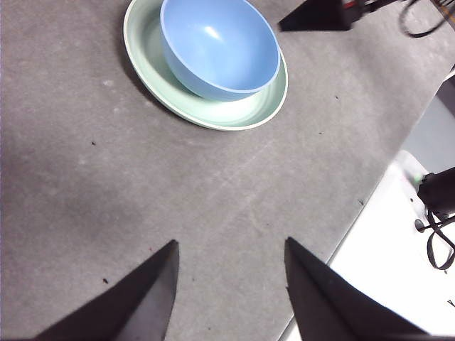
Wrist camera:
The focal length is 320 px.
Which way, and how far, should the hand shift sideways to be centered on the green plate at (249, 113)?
Laterally, the green plate at (249, 113) lies away from the gripper tips by 1.9 cm to the right.

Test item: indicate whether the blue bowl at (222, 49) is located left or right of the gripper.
Compared with the jaws, the blue bowl at (222, 49) is off to the left.

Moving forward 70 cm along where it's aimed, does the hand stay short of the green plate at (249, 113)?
Nope

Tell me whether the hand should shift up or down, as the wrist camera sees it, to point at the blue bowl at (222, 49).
To be aimed dead at the blue bowl at (222, 49), I should move in my camera view up.

